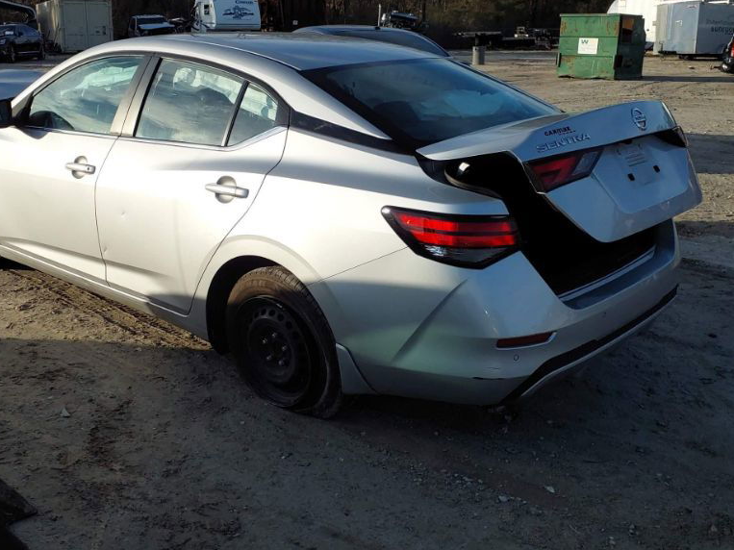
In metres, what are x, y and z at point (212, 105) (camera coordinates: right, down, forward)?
(-0.76, -0.83, 3.78)

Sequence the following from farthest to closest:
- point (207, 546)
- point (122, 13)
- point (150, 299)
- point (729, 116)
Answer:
1. point (122, 13)
2. point (729, 116)
3. point (150, 299)
4. point (207, 546)

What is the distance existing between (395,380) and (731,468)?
4.73ft

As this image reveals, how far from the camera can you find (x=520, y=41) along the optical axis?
46.0m

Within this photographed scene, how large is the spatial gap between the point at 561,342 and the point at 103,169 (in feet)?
8.02

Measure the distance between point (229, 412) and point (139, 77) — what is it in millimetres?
1827

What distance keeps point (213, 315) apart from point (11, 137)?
76.2 inches

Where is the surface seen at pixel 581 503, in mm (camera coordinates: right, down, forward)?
(821, 877, 3139)

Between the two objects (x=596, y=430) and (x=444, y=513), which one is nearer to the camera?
(x=444, y=513)

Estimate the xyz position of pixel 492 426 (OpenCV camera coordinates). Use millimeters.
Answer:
(567, 690, 3685)

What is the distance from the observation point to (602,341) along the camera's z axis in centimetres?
336

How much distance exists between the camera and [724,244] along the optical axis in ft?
21.3

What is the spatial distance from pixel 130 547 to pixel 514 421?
1.81m

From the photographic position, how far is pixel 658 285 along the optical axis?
370cm

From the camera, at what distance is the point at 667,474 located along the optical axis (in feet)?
11.0

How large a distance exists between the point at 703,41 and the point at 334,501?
35295 millimetres

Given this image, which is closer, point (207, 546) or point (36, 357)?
point (207, 546)

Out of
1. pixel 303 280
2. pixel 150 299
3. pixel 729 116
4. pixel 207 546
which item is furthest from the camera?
pixel 729 116

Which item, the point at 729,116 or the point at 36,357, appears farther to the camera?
the point at 729,116

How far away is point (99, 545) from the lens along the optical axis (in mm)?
2778

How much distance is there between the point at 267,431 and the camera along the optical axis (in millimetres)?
3561

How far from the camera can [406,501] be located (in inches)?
122

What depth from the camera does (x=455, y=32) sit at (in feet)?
168
